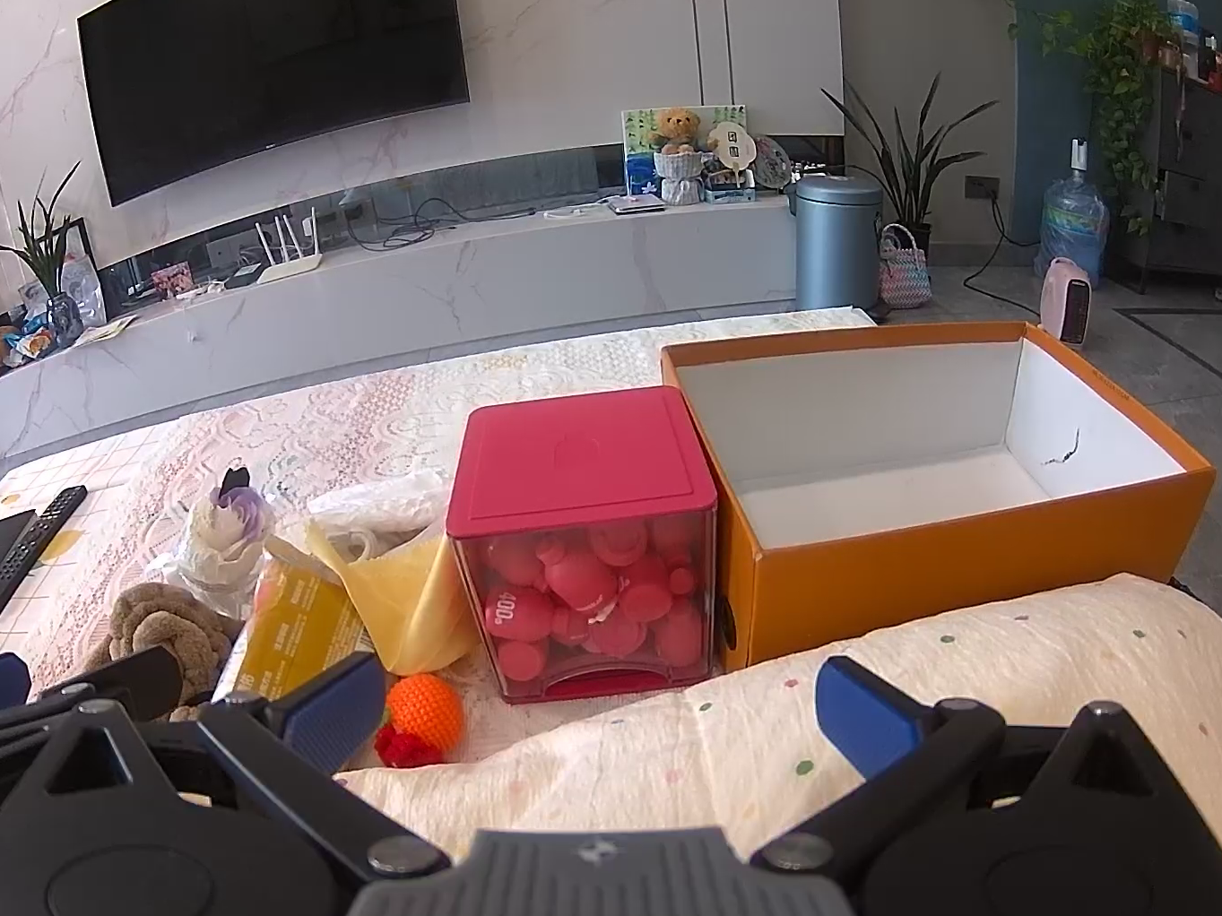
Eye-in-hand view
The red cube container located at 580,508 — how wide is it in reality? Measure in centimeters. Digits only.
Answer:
11.3
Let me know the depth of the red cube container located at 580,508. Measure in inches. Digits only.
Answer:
11.3
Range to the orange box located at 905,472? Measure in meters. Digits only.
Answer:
0.485
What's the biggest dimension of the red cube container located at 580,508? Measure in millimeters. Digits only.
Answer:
160
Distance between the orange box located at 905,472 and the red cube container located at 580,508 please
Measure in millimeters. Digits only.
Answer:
314
